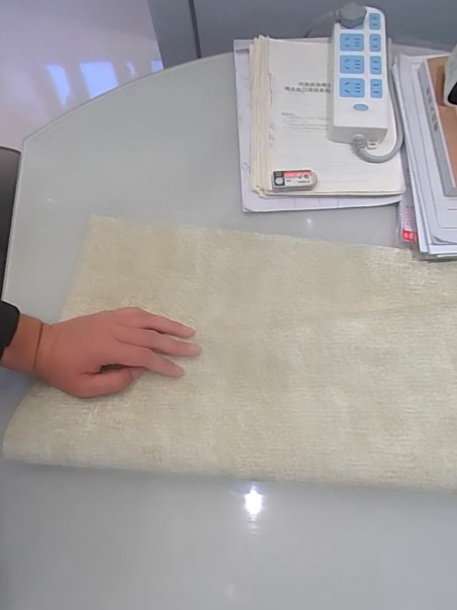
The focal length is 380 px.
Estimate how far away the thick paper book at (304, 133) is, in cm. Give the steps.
Opposite edges: (326, 40), (326, 196)
Actual span ≈ 22.2 cm
Span in the image = 196 - 40 = 156 px
Distance = focal length · actual span / span in the image = 380 · 22.2 / 156 = 54.1 cm
